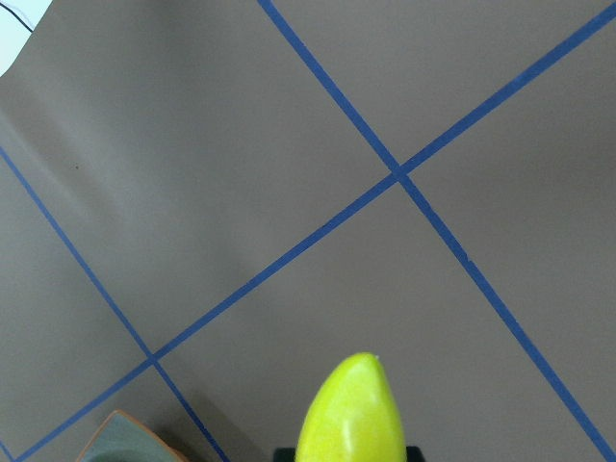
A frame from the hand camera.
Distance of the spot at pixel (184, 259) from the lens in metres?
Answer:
0.529 metres
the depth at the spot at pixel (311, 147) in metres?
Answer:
0.444 metres
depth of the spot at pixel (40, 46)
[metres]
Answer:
0.531 metres
